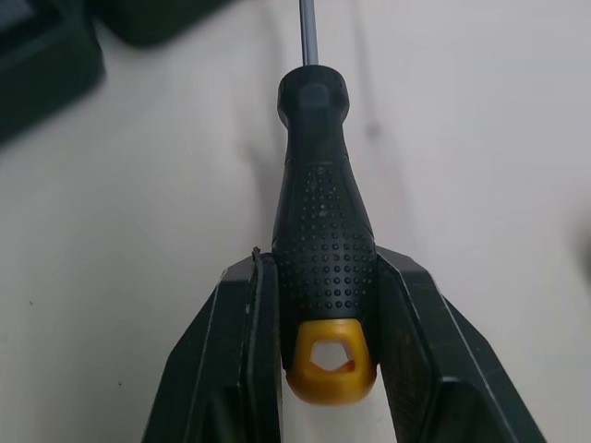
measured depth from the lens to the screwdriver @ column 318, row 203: 82 millimeters
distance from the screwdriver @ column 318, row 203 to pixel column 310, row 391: 40 millimeters
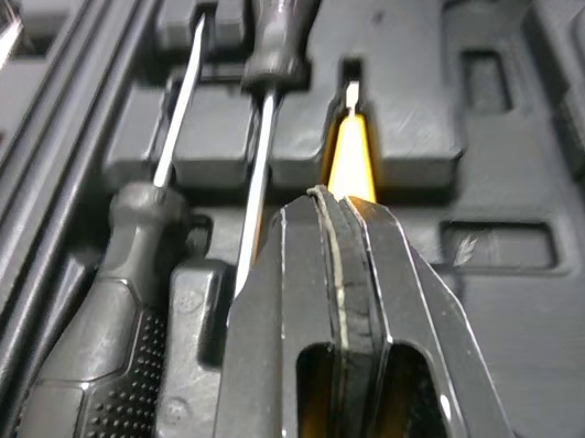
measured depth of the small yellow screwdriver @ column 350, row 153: 114 millimeters
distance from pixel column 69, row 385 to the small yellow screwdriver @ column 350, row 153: 82 millimeters
